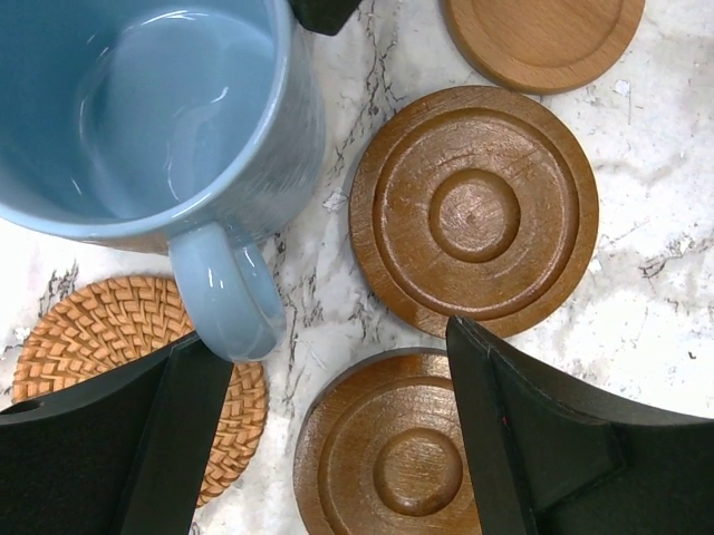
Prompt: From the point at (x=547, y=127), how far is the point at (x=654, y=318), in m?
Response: 0.105

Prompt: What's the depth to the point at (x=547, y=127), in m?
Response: 0.187

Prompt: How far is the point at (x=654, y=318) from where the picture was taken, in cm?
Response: 20.6

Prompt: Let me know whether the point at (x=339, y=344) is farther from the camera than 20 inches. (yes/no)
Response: no

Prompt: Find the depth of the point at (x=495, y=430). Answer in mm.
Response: 99

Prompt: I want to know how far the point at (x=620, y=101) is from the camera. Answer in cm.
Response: 19.9

